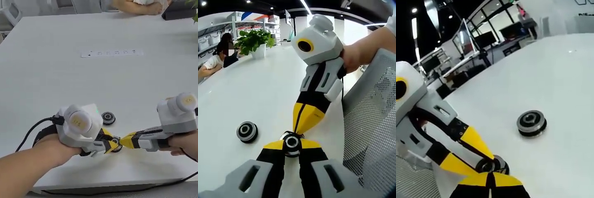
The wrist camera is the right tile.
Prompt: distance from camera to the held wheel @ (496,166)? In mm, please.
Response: ~122 millimeters

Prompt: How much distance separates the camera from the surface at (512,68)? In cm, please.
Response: ~48.6 centimeters

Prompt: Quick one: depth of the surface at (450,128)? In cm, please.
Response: ~13.3 centimeters

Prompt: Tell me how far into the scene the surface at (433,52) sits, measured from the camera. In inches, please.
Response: ~171.0 inches

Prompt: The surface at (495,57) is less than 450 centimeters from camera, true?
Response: Yes

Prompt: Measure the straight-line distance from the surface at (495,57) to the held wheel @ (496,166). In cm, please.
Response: ~219.6 centimeters

